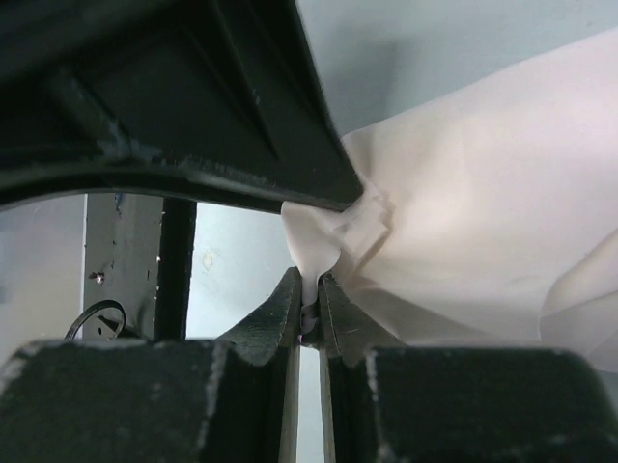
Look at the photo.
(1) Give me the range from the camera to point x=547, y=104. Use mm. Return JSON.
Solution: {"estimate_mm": 110}
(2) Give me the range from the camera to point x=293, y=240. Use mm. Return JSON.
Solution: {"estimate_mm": 148}
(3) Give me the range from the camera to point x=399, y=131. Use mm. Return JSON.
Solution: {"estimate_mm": 142}
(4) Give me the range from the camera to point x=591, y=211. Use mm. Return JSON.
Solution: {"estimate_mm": 107}
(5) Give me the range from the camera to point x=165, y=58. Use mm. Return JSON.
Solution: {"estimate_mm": 91}
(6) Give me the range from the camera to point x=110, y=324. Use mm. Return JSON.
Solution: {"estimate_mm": 299}
